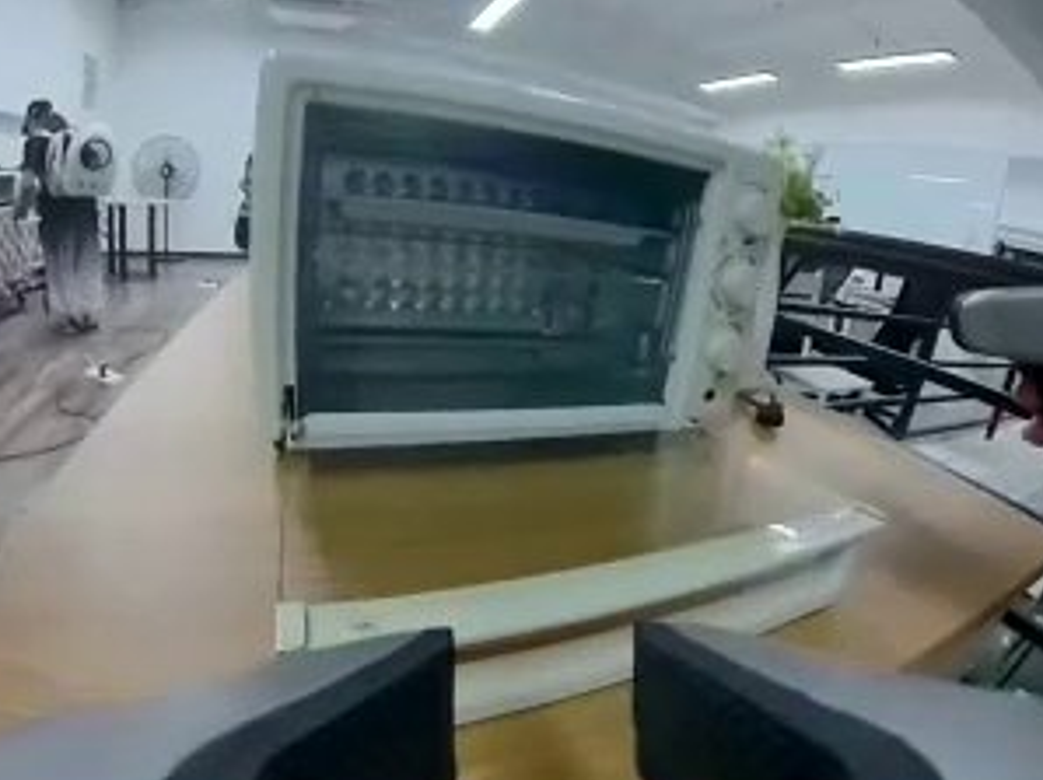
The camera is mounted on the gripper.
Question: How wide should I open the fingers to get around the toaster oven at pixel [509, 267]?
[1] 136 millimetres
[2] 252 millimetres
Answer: [2]

